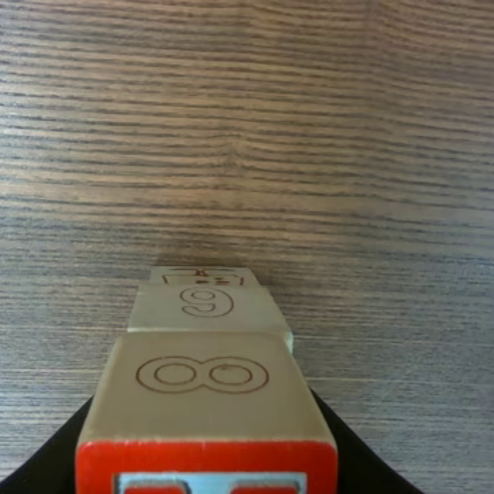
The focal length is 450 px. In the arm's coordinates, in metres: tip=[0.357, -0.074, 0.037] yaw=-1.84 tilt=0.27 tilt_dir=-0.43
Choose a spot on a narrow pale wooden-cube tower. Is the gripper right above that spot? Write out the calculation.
Narrow pale wooden-cube tower: at (203, 426)
Where the gripper would land: (196, 325)
Offset right in the image ≈ -0.001 m
Offset up in the image ≈ 0.014 m, ignoring height (the point only appears below the landing spot because of the viewpoint)
Image right, in the arm's axes = (cos(yaw), sin(yaw)) = (cos(-1.84), sin(-1.84)) = (-0.266, -0.964)
Image up, in the arm's axes = (-sin(yaw), cos(yaw)) = (0.964, -0.266)
Move = offset right × image right + offset up × image up = -0.001 × (-0.266, -0.964) + 0.014 × (0.964, -0.266) = (0.014, -0.003) m
New position = tip + move = (0.357, -0.074) + (0.014, -0.003) = (0.371, -0.077) m
Length of the move = √(0.014² + (-0.003)²) = 0.014 m
Lined up (within 0.02 m)? 0.014 < 0.02, so yes
